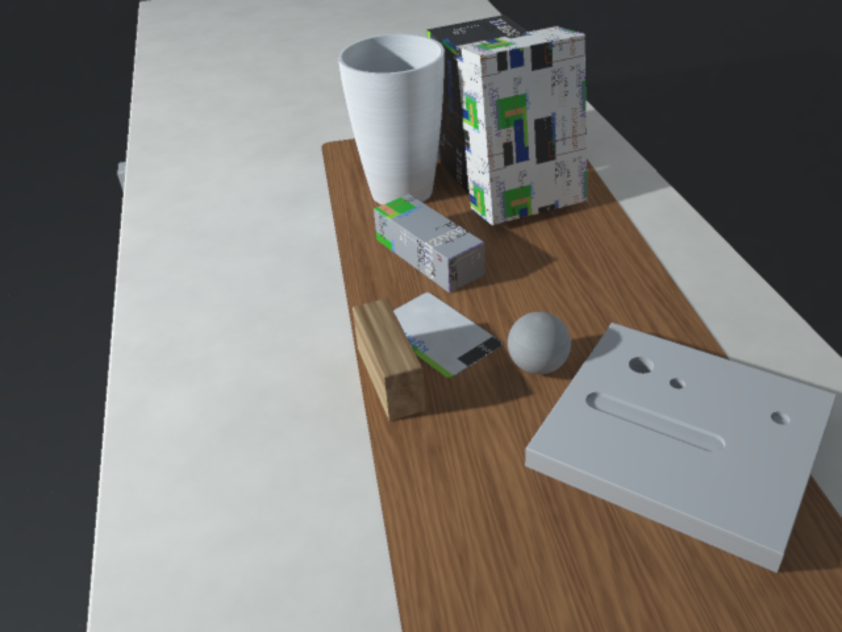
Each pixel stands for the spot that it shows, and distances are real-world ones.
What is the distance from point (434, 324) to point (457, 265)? About 5 cm
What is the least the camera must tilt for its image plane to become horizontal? About 51°
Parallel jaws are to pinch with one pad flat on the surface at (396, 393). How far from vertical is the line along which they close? About 90°
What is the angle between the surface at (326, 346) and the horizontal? About 0°
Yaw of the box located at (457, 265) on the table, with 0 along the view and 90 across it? About 35°
